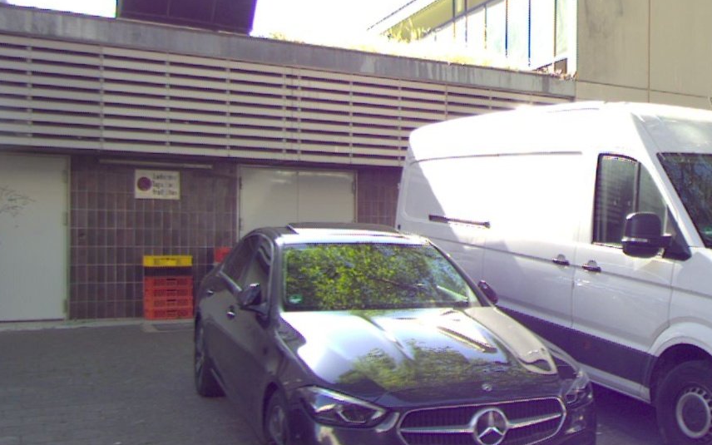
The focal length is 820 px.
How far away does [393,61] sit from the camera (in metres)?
12.9

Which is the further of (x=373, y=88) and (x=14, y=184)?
(x=373, y=88)

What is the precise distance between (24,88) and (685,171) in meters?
8.60

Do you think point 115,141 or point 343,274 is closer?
point 343,274

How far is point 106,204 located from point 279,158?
248cm

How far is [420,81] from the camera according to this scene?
13119mm

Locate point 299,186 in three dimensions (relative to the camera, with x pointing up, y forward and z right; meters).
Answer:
(0.53, 13.38, -0.84)

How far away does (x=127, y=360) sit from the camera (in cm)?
861

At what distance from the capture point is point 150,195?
41.3 ft

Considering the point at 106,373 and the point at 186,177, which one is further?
the point at 186,177

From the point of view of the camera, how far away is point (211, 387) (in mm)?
7110

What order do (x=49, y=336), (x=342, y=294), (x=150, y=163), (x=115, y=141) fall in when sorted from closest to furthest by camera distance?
(x=342, y=294), (x=49, y=336), (x=115, y=141), (x=150, y=163)

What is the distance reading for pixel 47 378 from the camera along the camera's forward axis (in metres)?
7.69

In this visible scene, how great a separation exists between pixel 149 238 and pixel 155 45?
8.72 ft

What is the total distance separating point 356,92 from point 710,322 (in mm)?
8492

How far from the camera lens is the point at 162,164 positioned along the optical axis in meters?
12.6

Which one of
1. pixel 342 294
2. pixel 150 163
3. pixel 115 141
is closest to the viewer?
pixel 342 294

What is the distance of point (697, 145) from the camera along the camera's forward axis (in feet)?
19.2

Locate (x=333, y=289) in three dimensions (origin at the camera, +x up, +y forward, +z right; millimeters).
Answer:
(-584, 7533, -184)

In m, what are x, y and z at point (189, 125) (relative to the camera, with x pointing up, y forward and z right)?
(1.28, 11.94, -2.23)

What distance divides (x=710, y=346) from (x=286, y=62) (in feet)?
28.8

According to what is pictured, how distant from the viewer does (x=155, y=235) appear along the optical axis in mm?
12606

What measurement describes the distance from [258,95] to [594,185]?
693 cm
